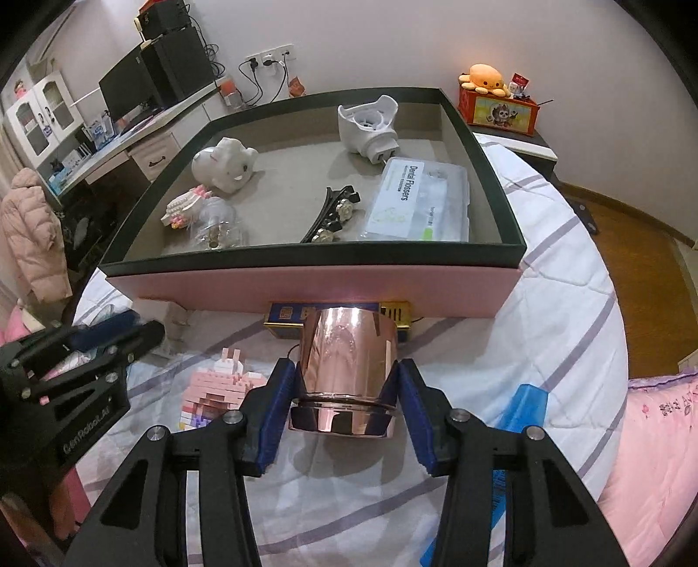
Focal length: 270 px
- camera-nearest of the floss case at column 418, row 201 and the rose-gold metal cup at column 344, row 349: the rose-gold metal cup
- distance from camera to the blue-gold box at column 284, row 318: 0.143 m
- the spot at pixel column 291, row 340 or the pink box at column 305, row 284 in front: the pink box at column 305, row 284
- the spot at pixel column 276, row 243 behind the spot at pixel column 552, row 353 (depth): 0.072 m
